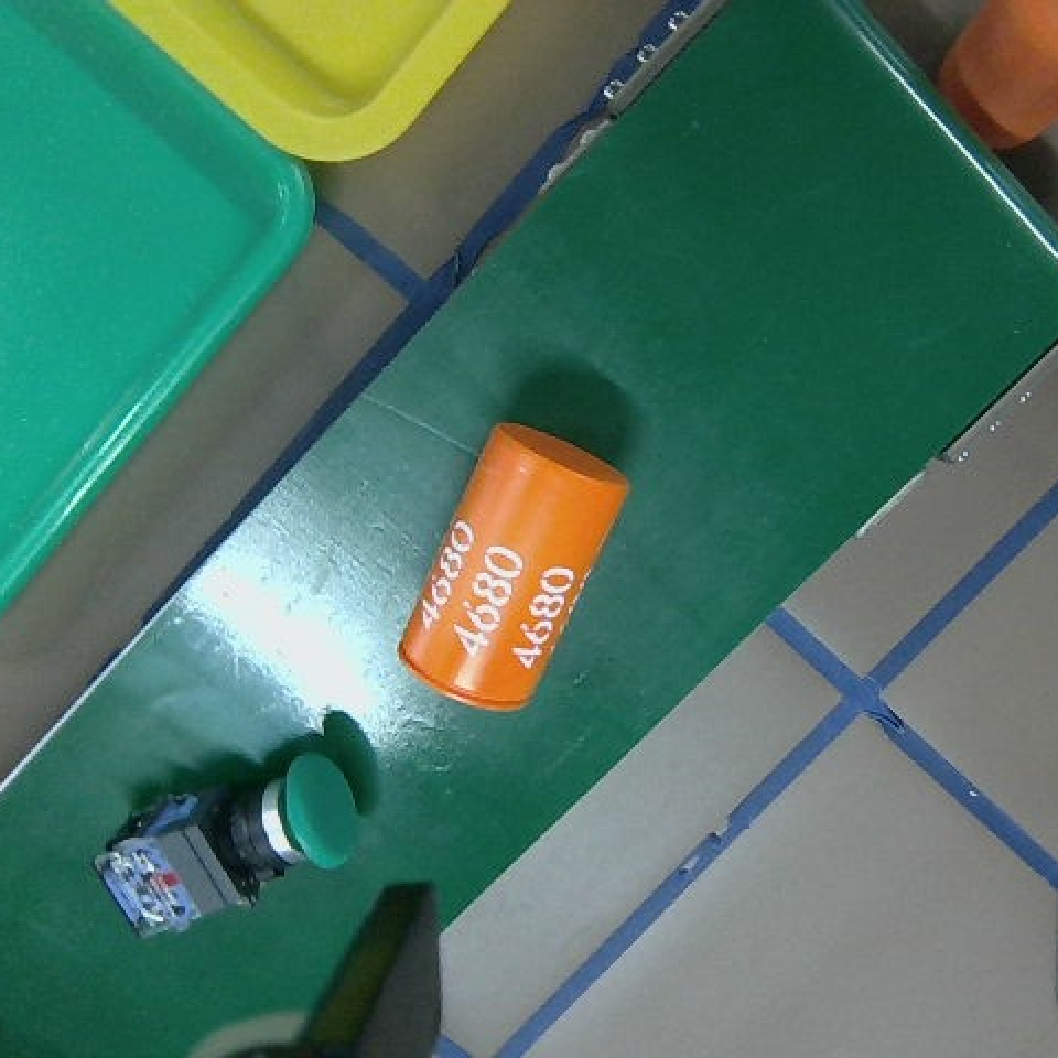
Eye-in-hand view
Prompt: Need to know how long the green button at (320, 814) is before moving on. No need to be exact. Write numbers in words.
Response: forty millimetres

